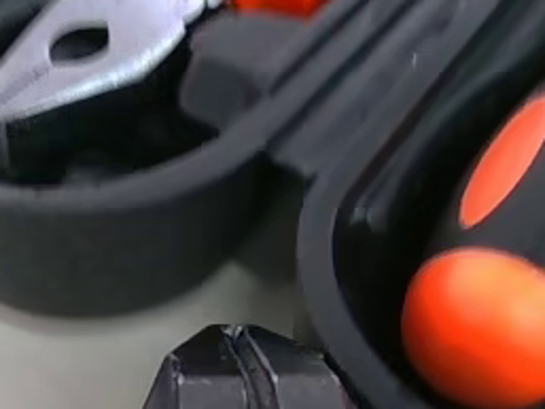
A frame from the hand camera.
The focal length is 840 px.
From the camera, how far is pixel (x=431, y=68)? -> 12.2 centimetres, roughly.
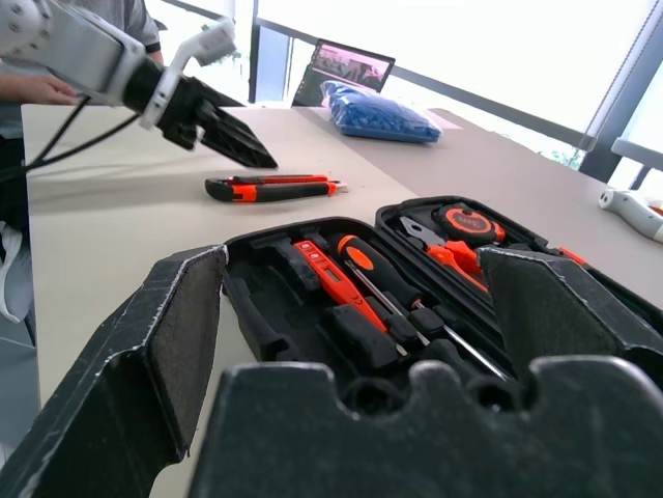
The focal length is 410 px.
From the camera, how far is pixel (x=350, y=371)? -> 24.1 centimetres, roughly.
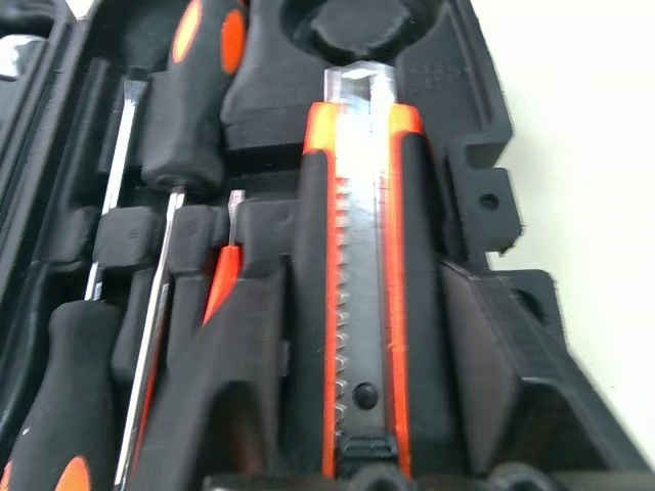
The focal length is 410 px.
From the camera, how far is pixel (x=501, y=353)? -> 6.0 centimetres, roughly.
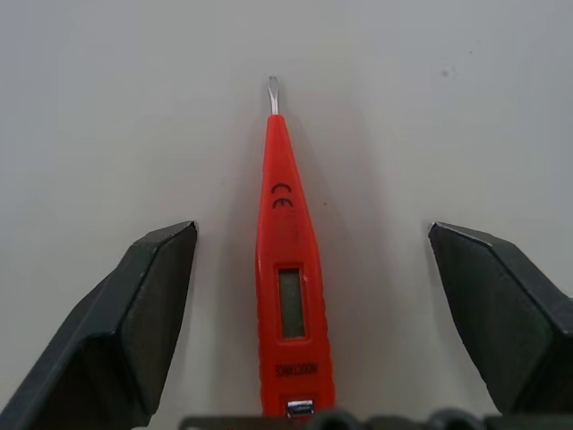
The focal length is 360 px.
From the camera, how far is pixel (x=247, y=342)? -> 9.2 centimetres, roughly.
